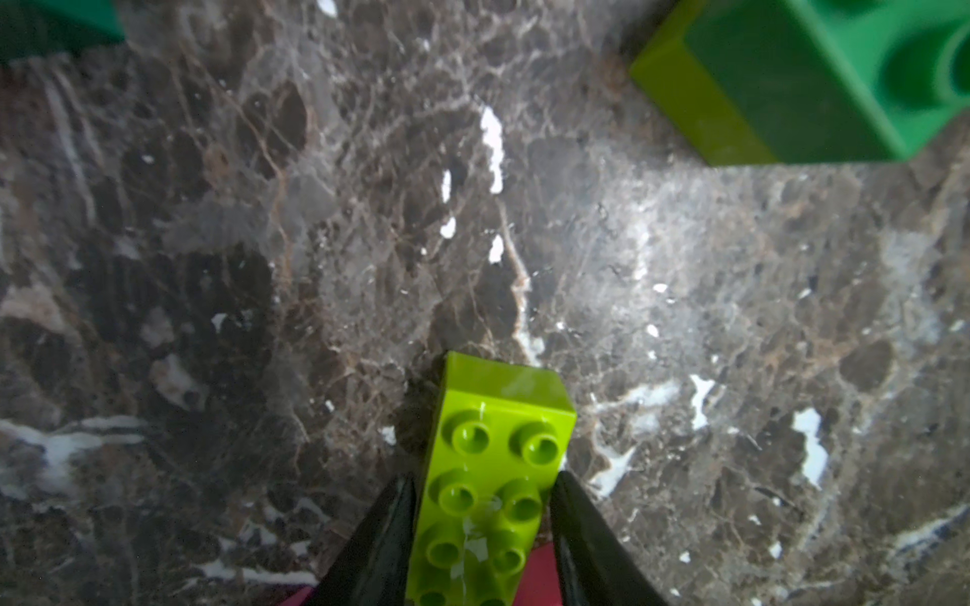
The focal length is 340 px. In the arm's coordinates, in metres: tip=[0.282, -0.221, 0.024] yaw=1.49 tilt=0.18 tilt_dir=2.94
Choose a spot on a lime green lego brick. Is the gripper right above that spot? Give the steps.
Lime green lego brick: at (493, 473)
Where the gripper would land: (477, 486)
Gap right in the picture ≈ 0.004 m
Gap up in the picture ≈ 0.012 m
Picture right, in the arm's axes = (cos(yaw), sin(yaw)) = (cos(1.49), sin(1.49)) = (0.081, 0.997)
Picture up, in the arm's axes = (-sin(yaw), cos(yaw)) = (-0.997, 0.081)
Move = gap right × picture right + gap up × picture up = 0.004 × (0.081, 0.997) + 0.012 × (-0.997, 0.081) = (-0.012, 0.005) m
New position = tip + move = (0.282, -0.221) + (-0.012, 0.005) = (0.270, -0.216) m
Length of the move = √((-0.012)² + 0.005²) = 0.013 m
Lined up (within 0.02 m)? 0.013 < 0.02, so yes
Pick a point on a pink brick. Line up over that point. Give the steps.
Pink brick: at (536, 571)
Where the gripper would land: (477, 486)
Gap right in the picture ≈ 0.019 m
Gap up in the picture ≈ -0.038 m
Picture right, in the arm's axes = (cos(yaw), sin(yaw)) = (cos(1.49), sin(1.49)) = (0.081, 0.997)
Picture up, in the arm's axes = (-sin(yaw), cos(yaw)) = (-0.997, 0.081)
Move = gap right × picture right + gap up × picture up = 0.019 × (0.081, 0.997) + (-0.038) × (-0.997, 0.081) = (0.039, 0.016) m
New position = tip + move = (0.282, -0.221) + (0.039, 0.016) = (0.321, -0.205) m
Length of the move = √(0.039² + 0.016²) = 0.042 m
Lined up before the move (within 0.02 m)? 0.042 ≥ 0.02, so no
